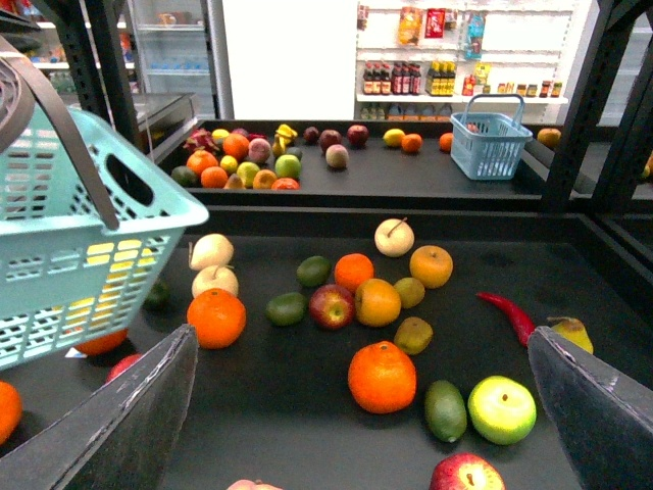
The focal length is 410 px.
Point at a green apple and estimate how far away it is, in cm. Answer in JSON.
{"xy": [502, 408], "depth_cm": 51.7}
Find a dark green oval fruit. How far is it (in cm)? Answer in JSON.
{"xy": [287, 308], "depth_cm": 70.9}
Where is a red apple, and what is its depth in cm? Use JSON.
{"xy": [332, 308], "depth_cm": 68.8}
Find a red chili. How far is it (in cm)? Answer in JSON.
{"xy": [522, 324], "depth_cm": 68.9}
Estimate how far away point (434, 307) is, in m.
0.76
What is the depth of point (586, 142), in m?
0.88
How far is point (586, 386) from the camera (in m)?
0.08
